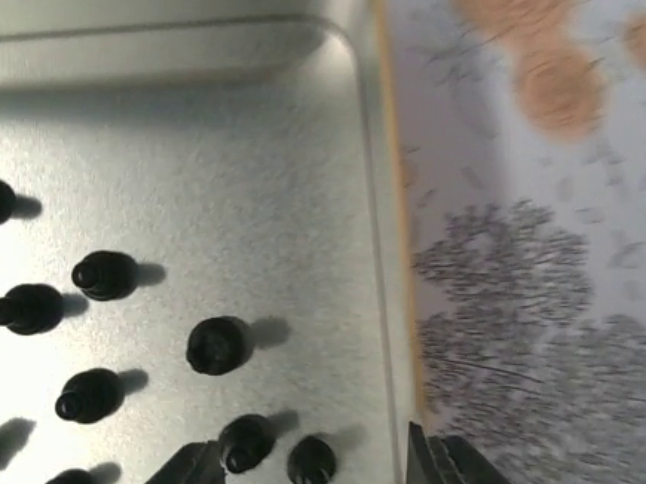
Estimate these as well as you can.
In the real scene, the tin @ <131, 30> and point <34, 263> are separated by 81 mm, point to point.
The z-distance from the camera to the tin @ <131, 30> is 205 mm.
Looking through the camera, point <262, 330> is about 203 mm away.
